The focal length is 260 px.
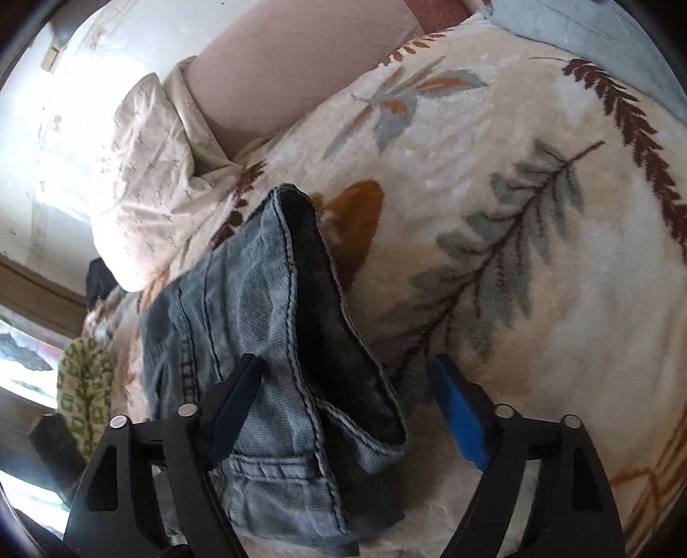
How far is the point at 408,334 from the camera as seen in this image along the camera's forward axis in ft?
0.410

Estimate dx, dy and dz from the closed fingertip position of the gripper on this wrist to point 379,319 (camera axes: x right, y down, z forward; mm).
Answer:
(19, -20, 8)

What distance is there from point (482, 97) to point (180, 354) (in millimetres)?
292

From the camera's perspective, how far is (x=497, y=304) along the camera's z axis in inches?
4.10

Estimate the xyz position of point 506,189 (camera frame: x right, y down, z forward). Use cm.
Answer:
(8.9, -5.3, 11.6)

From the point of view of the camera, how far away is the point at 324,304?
123 mm

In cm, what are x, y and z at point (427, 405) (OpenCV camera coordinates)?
(3.9, 5.3, 10.7)

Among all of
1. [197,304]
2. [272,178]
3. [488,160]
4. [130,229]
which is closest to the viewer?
[488,160]

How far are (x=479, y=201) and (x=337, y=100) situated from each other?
253 millimetres

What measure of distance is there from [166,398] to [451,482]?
181mm

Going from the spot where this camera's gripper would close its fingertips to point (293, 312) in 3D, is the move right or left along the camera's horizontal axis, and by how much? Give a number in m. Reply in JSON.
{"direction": "left", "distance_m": 0.021}

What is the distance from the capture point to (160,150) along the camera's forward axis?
0.292 metres

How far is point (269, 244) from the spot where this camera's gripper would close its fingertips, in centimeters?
7.0

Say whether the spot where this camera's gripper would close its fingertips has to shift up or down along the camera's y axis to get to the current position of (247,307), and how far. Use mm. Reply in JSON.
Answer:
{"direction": "up", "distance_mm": 27}

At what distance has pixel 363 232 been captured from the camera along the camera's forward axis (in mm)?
163

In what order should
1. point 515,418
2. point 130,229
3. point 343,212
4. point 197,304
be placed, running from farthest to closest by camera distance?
point 130,229 > point 343,212 > point 197,304 > point 515,418

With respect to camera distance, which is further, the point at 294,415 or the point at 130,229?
the point at 130,229

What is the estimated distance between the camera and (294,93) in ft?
0.961

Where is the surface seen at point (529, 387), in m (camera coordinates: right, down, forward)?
(0.077, 0.041, 0.083)

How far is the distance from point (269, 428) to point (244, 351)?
4.0 centimetres

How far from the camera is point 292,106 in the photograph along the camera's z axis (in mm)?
307

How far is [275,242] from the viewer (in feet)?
0.429

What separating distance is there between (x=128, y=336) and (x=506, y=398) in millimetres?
641

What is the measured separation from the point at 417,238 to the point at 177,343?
0.173 m

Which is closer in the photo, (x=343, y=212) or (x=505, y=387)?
(x=505, y=387)

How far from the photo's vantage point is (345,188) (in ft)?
0.619

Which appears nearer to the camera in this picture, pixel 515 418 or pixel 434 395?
pixel 515 418
